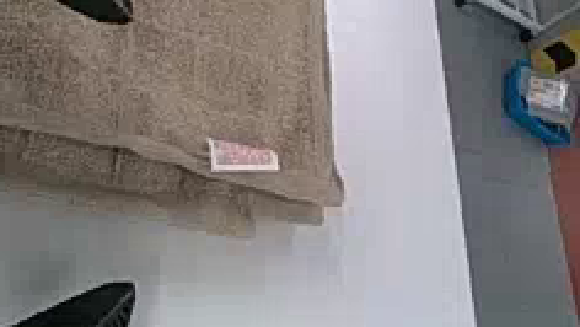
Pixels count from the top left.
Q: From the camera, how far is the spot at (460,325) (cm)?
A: Roughly 29.2 cm from the viewpoint.
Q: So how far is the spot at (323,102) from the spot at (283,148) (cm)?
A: Close to 3.8 cm.
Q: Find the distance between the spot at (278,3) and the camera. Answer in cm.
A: Approximately 27.2 cm.
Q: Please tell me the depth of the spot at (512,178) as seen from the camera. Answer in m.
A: Roughly 1.744 m.
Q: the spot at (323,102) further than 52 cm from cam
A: no
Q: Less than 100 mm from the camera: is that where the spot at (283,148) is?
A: no
